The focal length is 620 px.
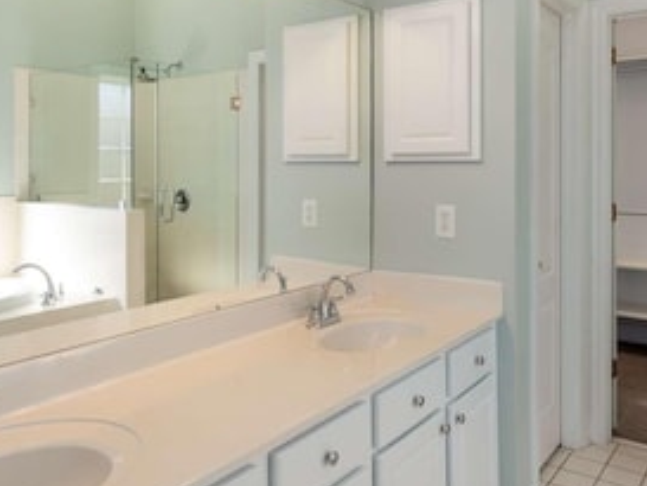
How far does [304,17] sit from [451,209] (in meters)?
0.88

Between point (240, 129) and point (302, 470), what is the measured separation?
1.03 metres

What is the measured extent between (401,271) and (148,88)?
1.22m

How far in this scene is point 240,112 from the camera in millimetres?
1916

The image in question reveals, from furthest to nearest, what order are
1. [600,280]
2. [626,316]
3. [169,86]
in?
[626,316] → [600,280] → [169,86]

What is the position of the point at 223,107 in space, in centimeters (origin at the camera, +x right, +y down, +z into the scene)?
(-30, -42, 186)

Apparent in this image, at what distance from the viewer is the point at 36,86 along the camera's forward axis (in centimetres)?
141

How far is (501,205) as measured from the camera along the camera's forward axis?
7.11 feet

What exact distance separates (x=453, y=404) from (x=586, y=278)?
1319 millimetres

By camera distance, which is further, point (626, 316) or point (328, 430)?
point (626, 316)

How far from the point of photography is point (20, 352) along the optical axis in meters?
1.38

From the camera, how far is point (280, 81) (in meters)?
2.07

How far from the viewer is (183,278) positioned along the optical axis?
1.76m

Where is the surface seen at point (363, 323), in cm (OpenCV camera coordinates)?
(14, 26, 215)

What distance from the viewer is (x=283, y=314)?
2.10 m

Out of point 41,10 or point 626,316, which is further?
point 626,316

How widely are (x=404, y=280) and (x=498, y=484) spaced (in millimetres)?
777

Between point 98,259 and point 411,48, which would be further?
point 411,48

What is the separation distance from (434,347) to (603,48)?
6.04 feet

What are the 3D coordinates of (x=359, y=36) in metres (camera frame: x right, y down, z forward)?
(0.14, -0.82, 2.36)

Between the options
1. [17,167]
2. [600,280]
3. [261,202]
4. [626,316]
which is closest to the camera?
[17,167]

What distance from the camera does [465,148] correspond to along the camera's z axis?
2.19 metres

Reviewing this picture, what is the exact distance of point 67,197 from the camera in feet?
4.88
